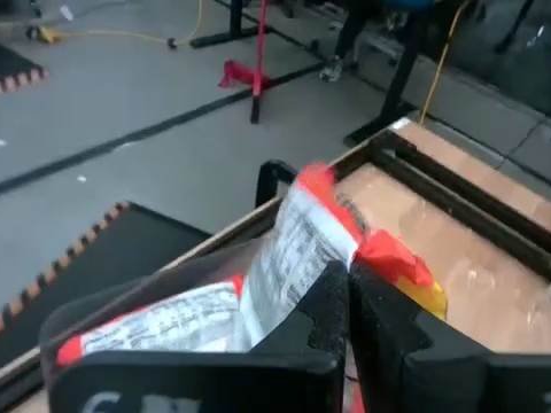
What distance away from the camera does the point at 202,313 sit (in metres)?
0.275

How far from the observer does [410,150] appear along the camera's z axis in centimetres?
58.3

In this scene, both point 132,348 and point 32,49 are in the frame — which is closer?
point 132,348

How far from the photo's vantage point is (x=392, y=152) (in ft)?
1.905

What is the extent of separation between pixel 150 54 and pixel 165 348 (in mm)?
2406

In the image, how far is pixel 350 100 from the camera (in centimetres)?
229.3

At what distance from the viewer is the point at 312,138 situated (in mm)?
1961

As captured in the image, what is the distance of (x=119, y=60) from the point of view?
7.318 ft

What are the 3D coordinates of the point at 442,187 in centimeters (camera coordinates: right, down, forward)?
(25.5, -2.9, 54.5)

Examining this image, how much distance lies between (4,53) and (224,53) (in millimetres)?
1169

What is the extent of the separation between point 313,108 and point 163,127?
2.798 feet

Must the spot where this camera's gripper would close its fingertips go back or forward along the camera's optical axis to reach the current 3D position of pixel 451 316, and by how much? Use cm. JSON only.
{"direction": "forward", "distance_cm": 31.0}

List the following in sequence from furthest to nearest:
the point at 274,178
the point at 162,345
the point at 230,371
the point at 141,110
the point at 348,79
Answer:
the point at 348,79 → the point at 141,110 → the point at 274,178 → the point at 162,345 → the point at 230,371

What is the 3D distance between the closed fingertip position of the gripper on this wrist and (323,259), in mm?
14

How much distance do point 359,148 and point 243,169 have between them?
46.43 inches

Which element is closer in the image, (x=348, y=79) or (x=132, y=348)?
(x=132, y=348)

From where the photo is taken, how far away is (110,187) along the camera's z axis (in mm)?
1537

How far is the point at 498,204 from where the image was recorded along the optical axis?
0.528m

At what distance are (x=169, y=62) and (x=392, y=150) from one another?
205.6 centimetres

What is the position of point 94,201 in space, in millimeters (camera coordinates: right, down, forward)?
(-681, -19, 1474)

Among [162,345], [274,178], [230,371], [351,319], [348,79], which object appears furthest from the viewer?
[348,79]

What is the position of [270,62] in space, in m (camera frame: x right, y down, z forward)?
(-0.028, -0.950, 2.467)

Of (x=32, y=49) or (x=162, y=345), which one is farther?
(x=32, y=49)

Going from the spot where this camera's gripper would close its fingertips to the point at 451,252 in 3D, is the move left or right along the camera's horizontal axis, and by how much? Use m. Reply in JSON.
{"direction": "right", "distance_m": 0.221}

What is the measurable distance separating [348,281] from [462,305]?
413 millimetres

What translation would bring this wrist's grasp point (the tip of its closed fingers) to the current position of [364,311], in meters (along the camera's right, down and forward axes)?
(-0.001, 0.003, -0.029)

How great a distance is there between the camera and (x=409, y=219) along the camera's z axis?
520 mm
